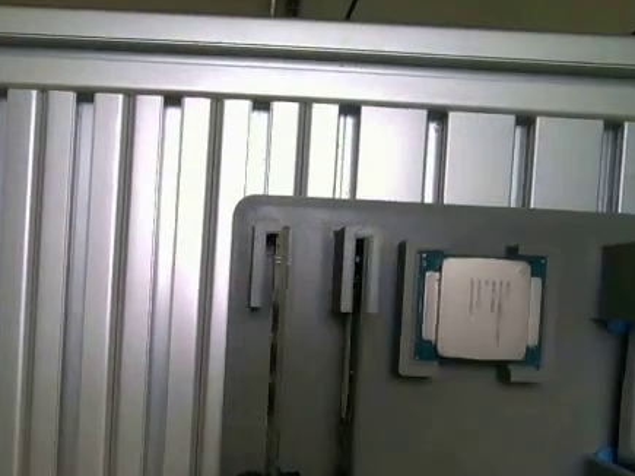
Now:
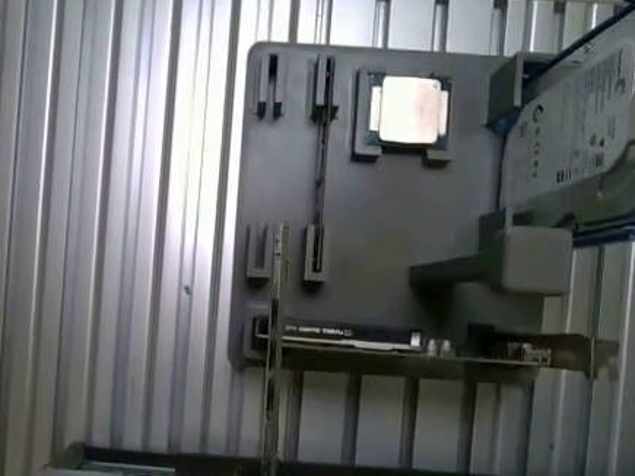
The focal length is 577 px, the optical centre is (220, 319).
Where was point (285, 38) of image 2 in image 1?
[290, 184]
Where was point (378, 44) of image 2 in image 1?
[430, 187]
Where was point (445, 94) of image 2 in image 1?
[538, 282]
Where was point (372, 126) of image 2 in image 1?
[426, 333]
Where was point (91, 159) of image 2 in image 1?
[2, 369]
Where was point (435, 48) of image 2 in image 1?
[515, 195]
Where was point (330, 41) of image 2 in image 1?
[358, 187]
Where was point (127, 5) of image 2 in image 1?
[53, 131]
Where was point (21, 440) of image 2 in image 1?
out of view
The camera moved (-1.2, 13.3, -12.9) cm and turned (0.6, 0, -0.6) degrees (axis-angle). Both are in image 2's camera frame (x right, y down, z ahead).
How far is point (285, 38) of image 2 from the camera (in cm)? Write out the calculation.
In image 1: (290, 184)
Lens distortion: small
With the camera's turn undone = (290, 184) rotated by (-0.6, 0, 0.6) degrees = (291, 191)
Disparity in y = 191 - 38 = 153 px
Pixels from centre = 191 - 319 = -128 px
Depth = (focal length · move down - pixels from centre · move ahead) / disparity = (577 · 13.3 - (-128) · (-12.9)) / 153 = (7674.1 - 1651.2) / 153 = 6022.9 / 153 = 39.4 cm
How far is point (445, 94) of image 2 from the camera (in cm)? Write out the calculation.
In image 1: (538, 282)
Lens distortion: small
With the camera's turn undone = (538, 282) rotated by (-0.6, 0, 0.6) degrees = (538, 291)
Disparity in y = 291 - 94 = 197 px
Pixels from centre = 291 - 319 = -28 px
Depth = (focal length · move down - pixels from centre · move ahead) / disparity = (577 · 13.3 - (-28) · (-12.9)) / 197 = (7674.1 - 361.2) / 197 = 7312.9 / 197 = 37.1 cm
